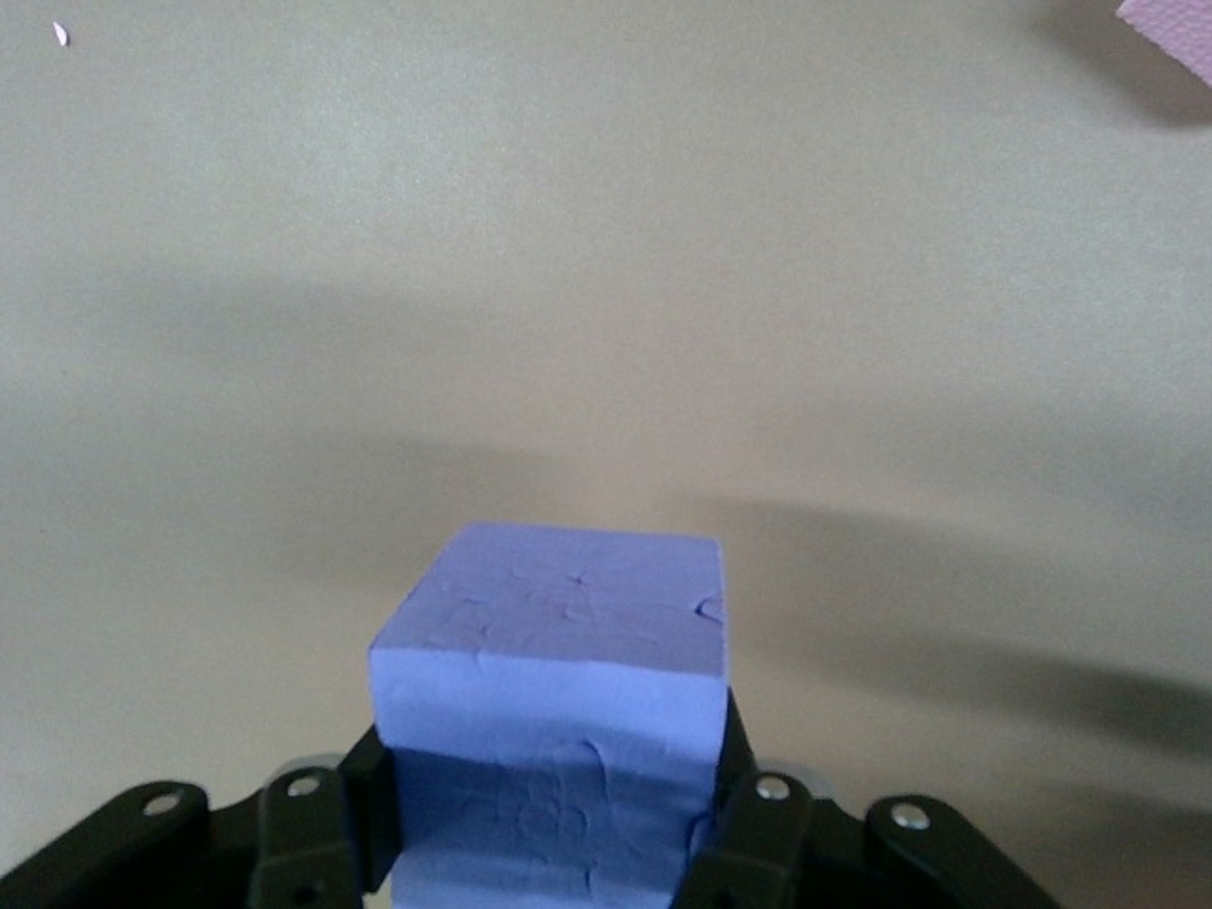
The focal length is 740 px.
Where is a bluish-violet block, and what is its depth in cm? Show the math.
Position in the image: (550, 671)
Endpoints: (375, 716), (724, 716)
Size in pixels = 724 - 375 = 349 px
Actual size: about 5.7 cm
Distance = focal length * actual size / size in pixels = 740 * 5.7 / 349 = 12.1 cm
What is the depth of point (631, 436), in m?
0.30
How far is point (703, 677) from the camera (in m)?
0.11
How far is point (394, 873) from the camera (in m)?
0.13
